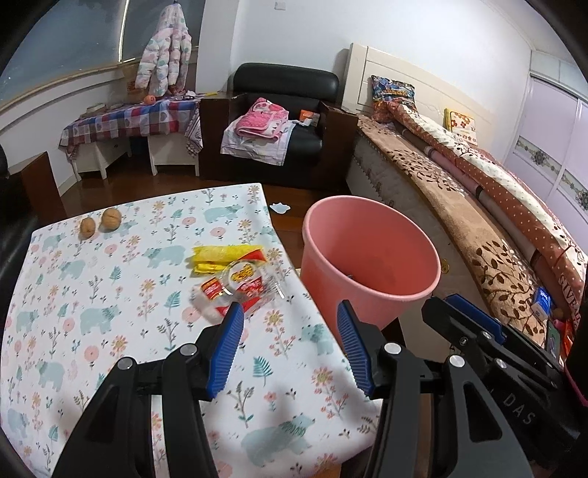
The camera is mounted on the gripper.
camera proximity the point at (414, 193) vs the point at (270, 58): the point at (414, 193)
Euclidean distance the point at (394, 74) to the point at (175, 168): 190.3 centimetres
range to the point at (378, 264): 45.0 centimetres
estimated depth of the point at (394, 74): 129.0 centimetres
